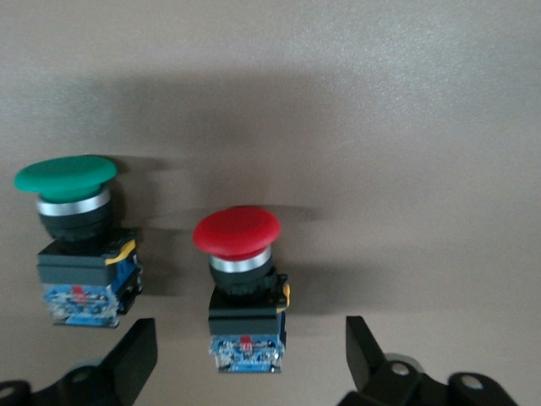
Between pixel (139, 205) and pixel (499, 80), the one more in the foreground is pixel (499, 80).
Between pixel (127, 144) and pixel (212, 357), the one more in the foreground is pixel (127, 144).
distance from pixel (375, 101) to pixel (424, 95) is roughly 2.1 centimeters
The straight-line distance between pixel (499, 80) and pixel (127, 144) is 16.6 centimeters.
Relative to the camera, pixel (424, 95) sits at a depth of 13.9 centimeters.
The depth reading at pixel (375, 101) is 14.1 centimeters.
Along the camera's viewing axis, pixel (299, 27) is 13.3 centimeters out.
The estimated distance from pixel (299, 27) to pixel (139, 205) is 11.2 centimeters.
